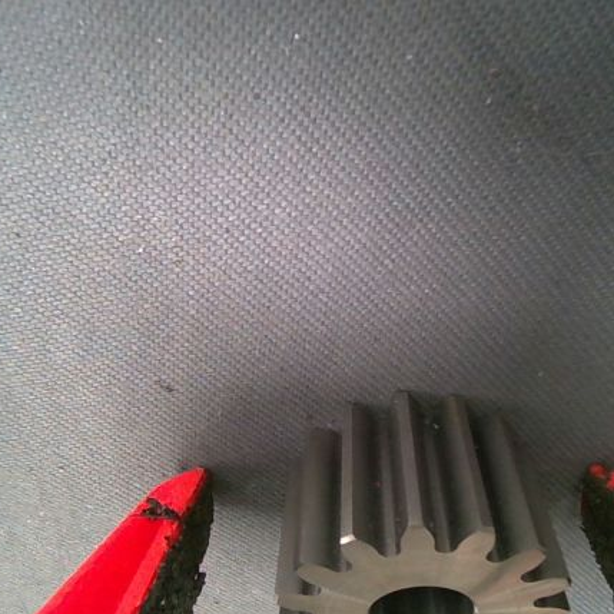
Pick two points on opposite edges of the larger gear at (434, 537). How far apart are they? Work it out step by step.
True span ~ 3.9 cm
Edge pixels: (284, 522), (558, 550)
Apparent span = sqrt((558 - 284)**2 + (550 - 522)**2) = 275 px
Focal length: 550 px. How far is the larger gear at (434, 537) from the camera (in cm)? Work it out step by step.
Distance = focal length * true span / apparent span = 550 * 3.9 / 275 = 7.8 cm
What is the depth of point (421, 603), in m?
0.086
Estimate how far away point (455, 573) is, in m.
0.072
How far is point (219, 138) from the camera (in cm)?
6.5
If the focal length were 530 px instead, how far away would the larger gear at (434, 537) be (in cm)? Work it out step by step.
Distance = focal length * true span / apparent span = 530 * 3.9 / 275 = 7.5 cm
